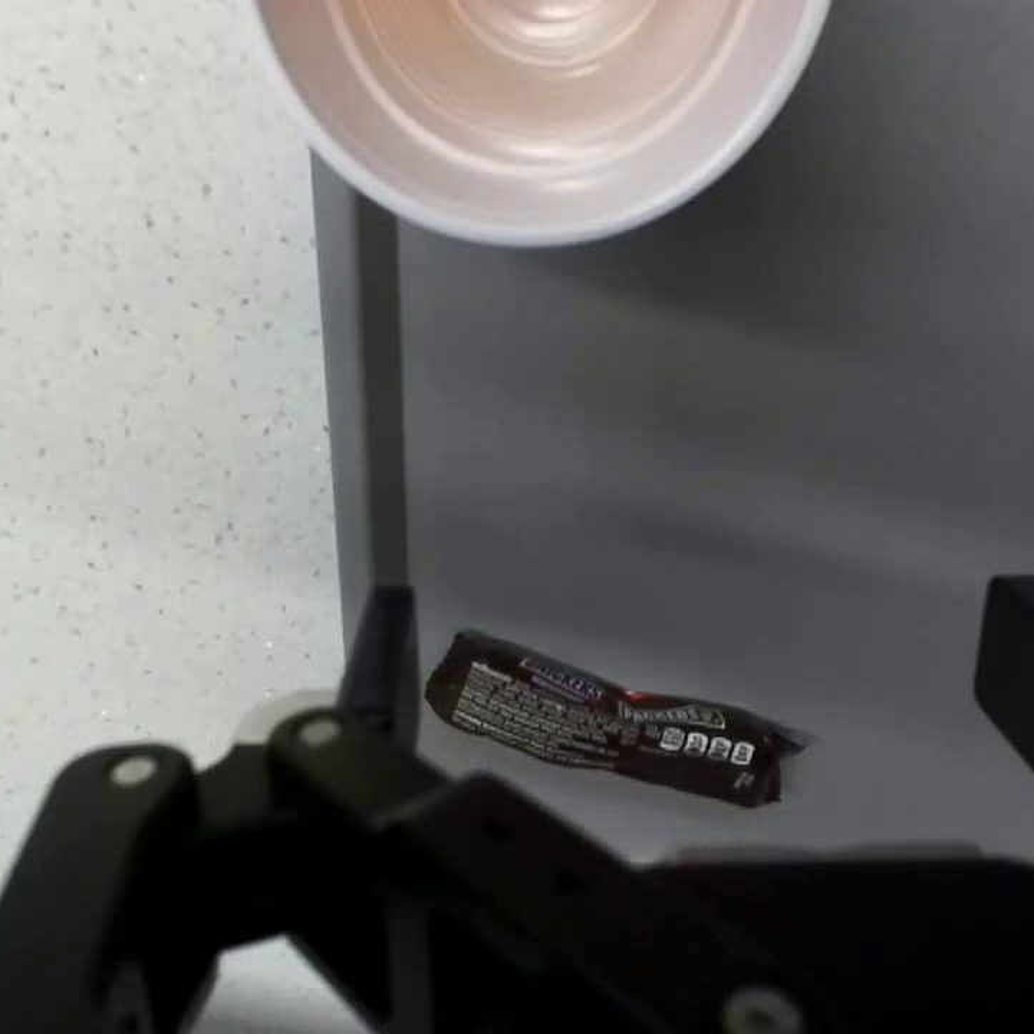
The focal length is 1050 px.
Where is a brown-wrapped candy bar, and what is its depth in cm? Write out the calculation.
Position in the image: (608, 727)
Opposite edges: (600, 769), (624, 687)
Size in the image = sqrt((624 - 600)^2 + (769 - 687)^2) = 85 px
True size ≈ 2.9 cm
Depth = focal length * true size / size in the image = 1050 * 2.9 / 85 = 35.8 cm
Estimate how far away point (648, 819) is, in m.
0.400
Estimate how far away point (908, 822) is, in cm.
39.3
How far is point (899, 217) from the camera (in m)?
0.288
